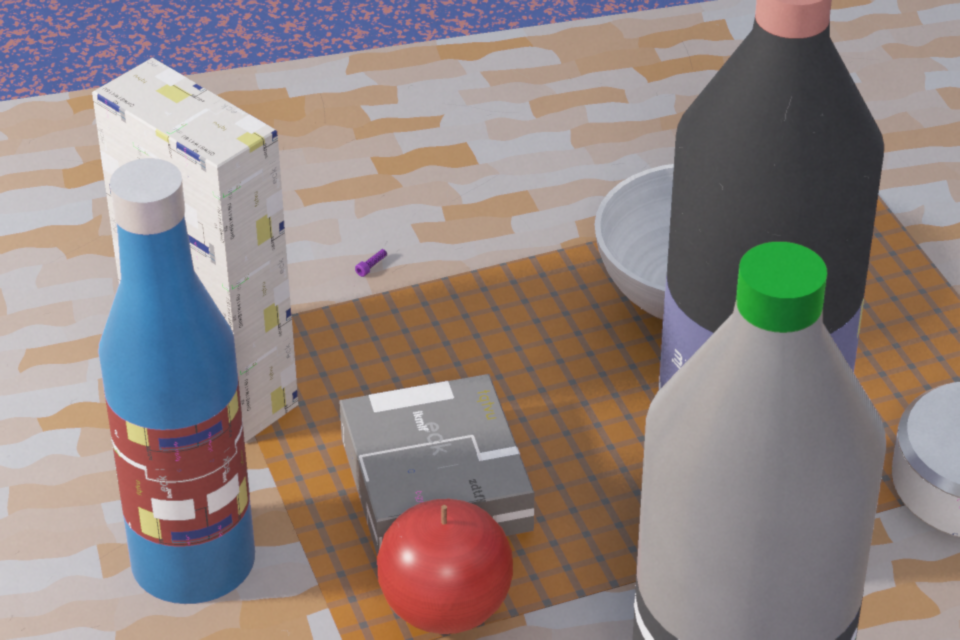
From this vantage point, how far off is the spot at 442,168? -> About 135.2 cm.
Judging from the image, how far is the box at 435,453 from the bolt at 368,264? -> About 17.7 cm.
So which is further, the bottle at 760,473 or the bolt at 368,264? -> The bolt.
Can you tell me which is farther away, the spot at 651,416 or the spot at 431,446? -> The spot at 431,446.
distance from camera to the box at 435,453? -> About 113.6 cm.
